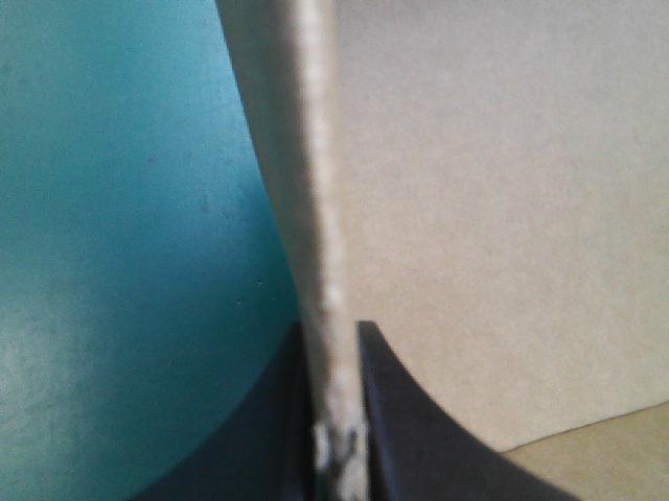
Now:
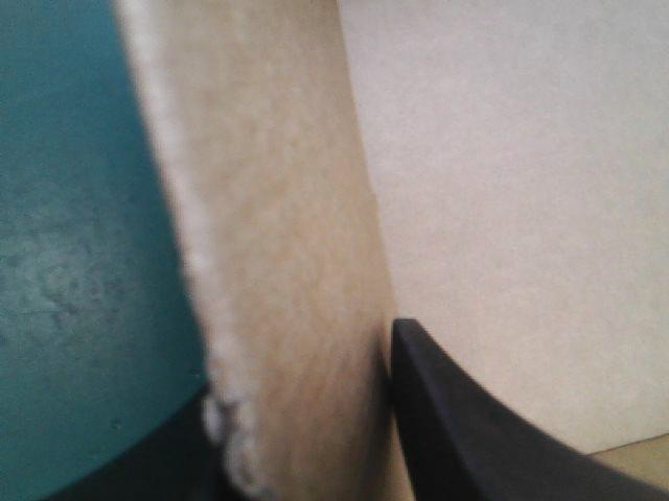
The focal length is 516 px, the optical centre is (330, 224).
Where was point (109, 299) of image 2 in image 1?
[253, 192]
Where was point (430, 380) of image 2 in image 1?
on the gripper
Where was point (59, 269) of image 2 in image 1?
[229, 168]
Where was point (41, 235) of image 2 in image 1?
[225, 146]
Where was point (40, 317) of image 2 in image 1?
[209, 196]
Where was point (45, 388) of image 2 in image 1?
[198, 244]
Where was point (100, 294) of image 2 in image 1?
[249, 188]
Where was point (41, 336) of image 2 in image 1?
[206, 209]
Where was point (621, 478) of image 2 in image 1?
on the gripper
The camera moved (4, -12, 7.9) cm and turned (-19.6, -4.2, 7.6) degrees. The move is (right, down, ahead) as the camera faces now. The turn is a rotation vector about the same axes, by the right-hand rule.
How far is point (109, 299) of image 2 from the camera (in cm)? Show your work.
Same point in image 1: (253, 192)
Lens distortion: small
Corrected for the turn = (253, 192) rotated by (19.6, 4.2, -7.6) degrees = (271, 14)
Disparity in y = 14 - 299 = -285 px
Pixels from centre = 14 - 224 = -210 px
Depth = (focal length * move down - pixels from centre * move ahead) / disparity = (516 * (-12) - (-210) * 7.9) / (-285) = (-6192 - (-1659)) / (-285) = -4533 / (-285) = 15.9 cm
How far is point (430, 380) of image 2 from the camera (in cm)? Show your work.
Same point in image 1: it moves with the camera, so can't triangulate
Estimated depth: about 8.8 cm
